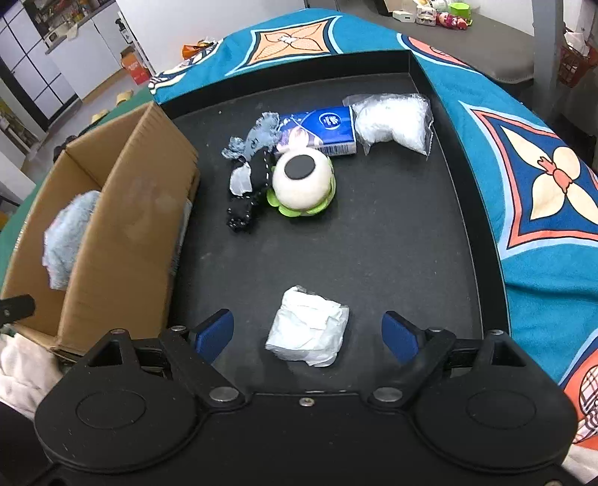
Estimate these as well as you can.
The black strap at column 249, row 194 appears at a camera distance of 0.216 m.
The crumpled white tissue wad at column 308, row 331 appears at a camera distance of 0.149 m.
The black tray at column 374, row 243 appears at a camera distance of 0.194 m.
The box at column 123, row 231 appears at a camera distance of 0.155 m.
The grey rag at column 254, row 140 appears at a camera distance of 0.235 m.
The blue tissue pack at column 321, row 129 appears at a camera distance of 0.224 m.
